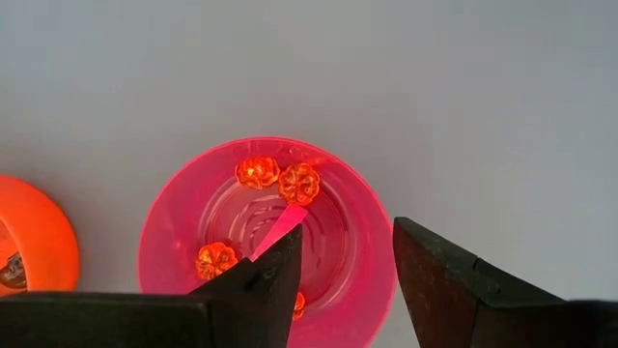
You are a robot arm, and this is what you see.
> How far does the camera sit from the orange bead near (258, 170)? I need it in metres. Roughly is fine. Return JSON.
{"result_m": 0.17}
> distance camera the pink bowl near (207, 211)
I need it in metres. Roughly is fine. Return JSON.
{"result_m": 0.18}
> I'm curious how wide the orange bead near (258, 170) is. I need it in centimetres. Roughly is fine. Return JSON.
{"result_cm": 2}
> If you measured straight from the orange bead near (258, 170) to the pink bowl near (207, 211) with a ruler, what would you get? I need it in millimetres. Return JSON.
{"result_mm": 42}
